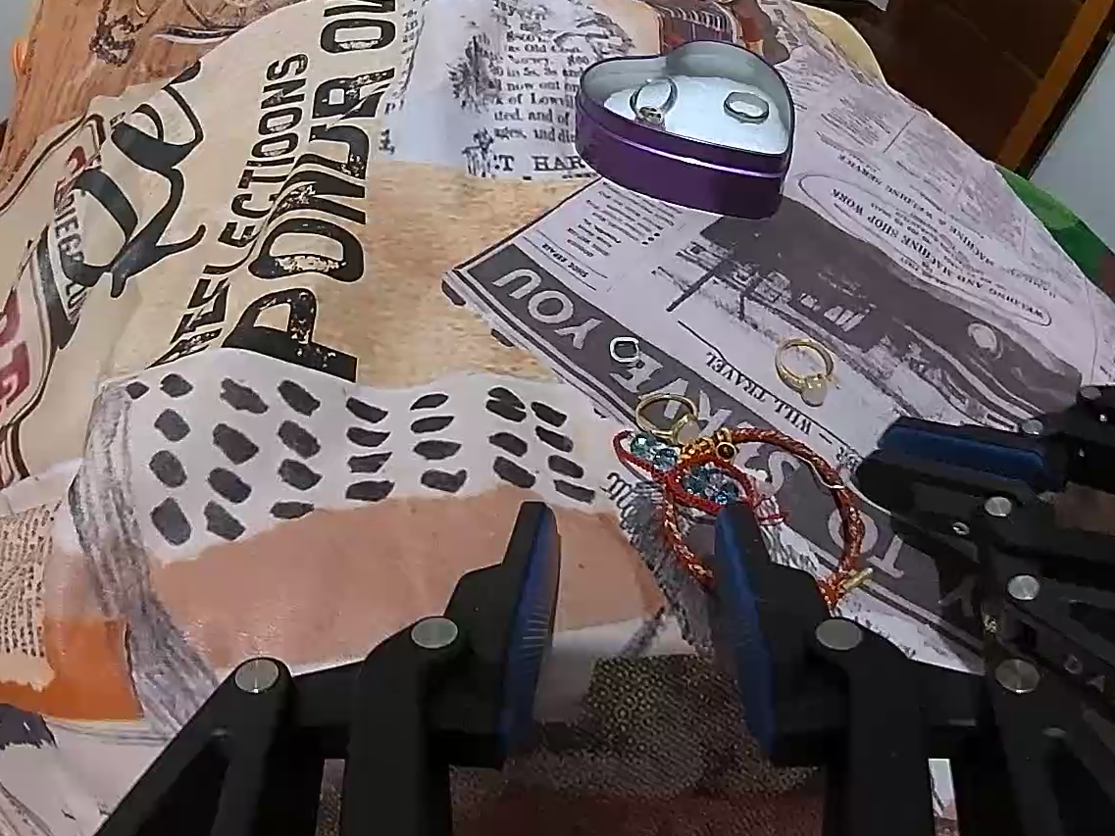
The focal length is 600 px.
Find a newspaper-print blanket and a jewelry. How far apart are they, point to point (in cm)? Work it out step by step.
Newspaper-print blanket: pixel (223, 424), depth: about 12.2 cm
Jewelry: pixel (811, 385), depth: about 19.2 cm
Offset across the image: about 15.8 cm
Depth offset = 19.2 - 12.2 = 7.0 cm
Total distance = sqrt(offset across the image^2 + depth offset^2) = sqrt(15.8^2 + 7.0^2) = 17.3 cm
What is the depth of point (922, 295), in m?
0.225
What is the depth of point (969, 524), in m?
0.134
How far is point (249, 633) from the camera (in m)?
0.094
